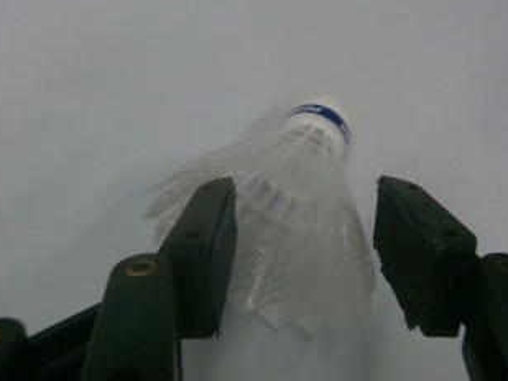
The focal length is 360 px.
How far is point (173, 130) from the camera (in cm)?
14.3
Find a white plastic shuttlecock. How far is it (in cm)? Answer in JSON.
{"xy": [301, 280], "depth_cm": 12.7}
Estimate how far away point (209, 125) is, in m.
0.148
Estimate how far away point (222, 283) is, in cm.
7.9
